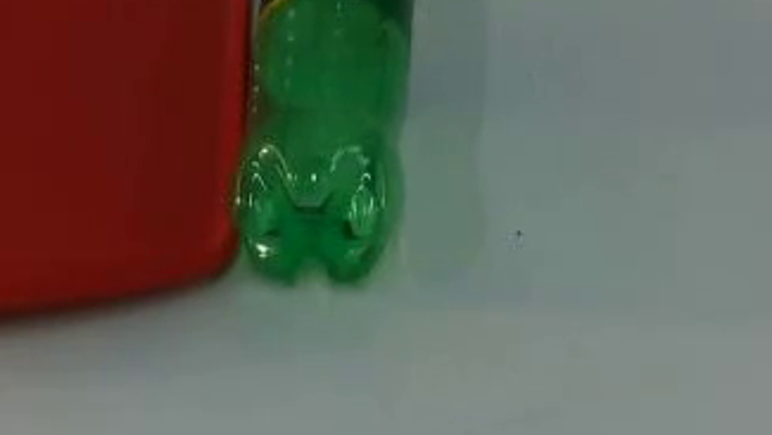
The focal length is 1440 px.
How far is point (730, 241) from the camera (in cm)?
51.9
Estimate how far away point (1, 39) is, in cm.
61.4
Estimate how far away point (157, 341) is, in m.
0.504
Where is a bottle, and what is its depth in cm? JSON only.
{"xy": [321, 179], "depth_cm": 48.1}
